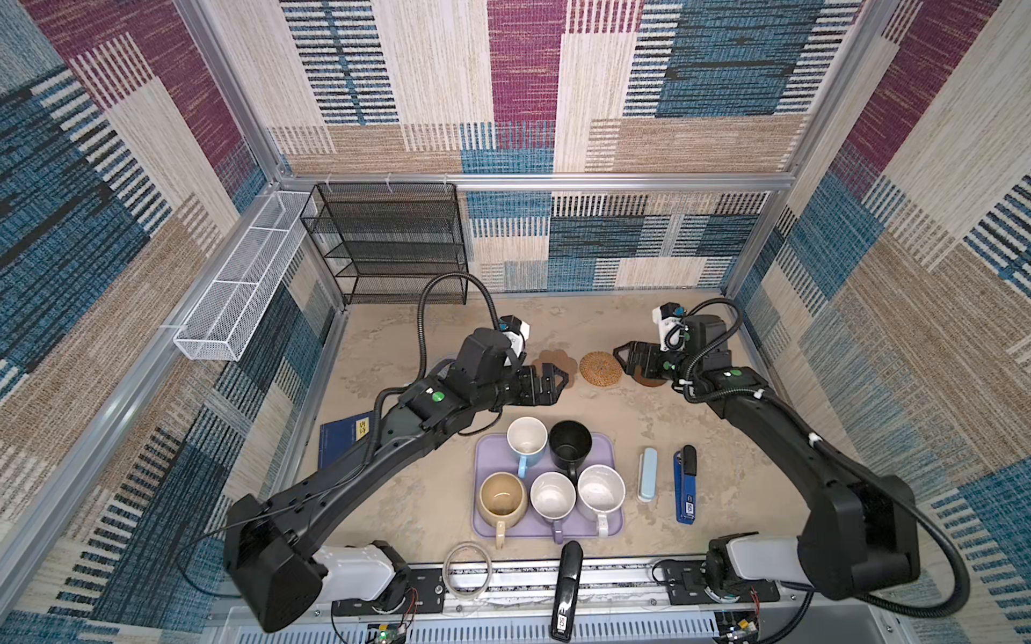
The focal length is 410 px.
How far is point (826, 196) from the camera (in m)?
0.868
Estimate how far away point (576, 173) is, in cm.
96.8
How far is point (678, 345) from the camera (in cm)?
75.4
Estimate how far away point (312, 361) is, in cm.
111.0
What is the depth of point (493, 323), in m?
0.644
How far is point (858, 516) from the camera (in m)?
0.417
